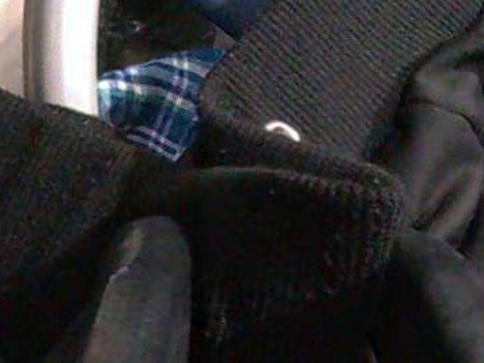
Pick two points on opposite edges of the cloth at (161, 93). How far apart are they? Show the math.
Physical size ≈ 2.1 cm
Opposite edges: (104, 75), (194, 104)
Size in pixels = √((194 - 104)² + (104 - 75)²) = 95 px
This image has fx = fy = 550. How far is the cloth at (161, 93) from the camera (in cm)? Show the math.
Depth = focal length × physical size / size in pixels = 550 × 2.1 / 95 = 12.2 cm
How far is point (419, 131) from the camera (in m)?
0.134
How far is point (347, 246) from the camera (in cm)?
8.2
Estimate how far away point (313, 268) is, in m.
0.084
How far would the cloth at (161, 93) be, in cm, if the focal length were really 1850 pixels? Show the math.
Depth = focal length × physical size / size in pixels = 1850 × 2.1 / 95 = 40.9 cm
